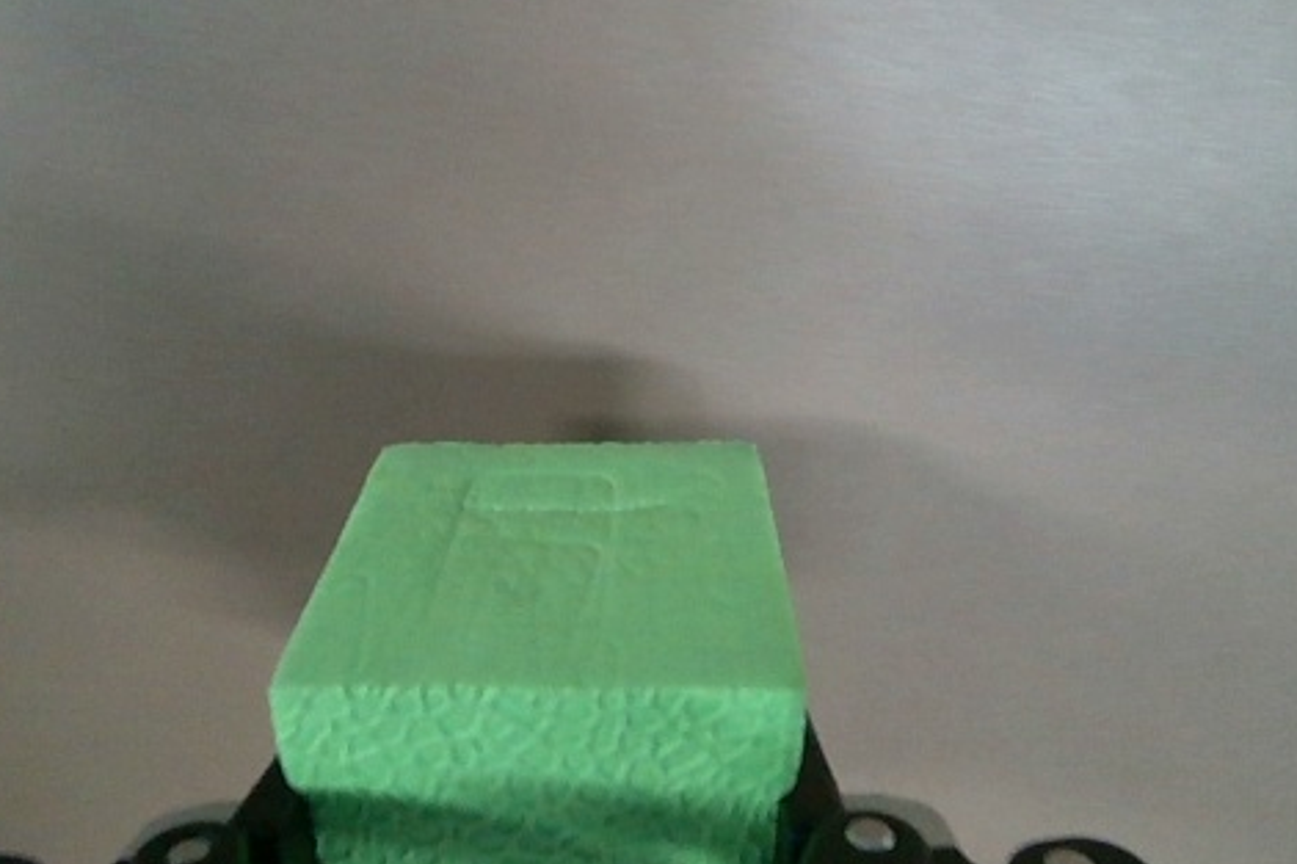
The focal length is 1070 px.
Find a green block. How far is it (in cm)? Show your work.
Pixel: (542, 699)
Edges: (274, 720), (804, 720)
Apparent span = 804 - 274 = 530 px
Physical span ≈ 5.8 cm
Depth = focal length × physical span / apparent span = 1070 × 5.8 / 530 = 11.7 cm
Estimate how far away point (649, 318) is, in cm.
20.7
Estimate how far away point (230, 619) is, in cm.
23.0
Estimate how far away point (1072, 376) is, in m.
0.208
